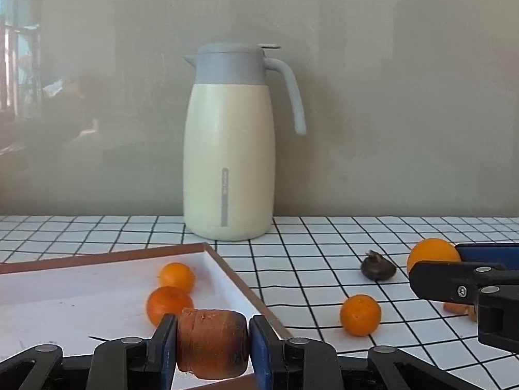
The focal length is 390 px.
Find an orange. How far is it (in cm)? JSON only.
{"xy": [360, 316], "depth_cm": 32.5}
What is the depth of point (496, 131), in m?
0.621
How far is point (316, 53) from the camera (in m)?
0.590
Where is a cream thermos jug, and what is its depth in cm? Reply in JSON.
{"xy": [230, 135], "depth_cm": 50.1}
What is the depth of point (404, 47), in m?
0.579
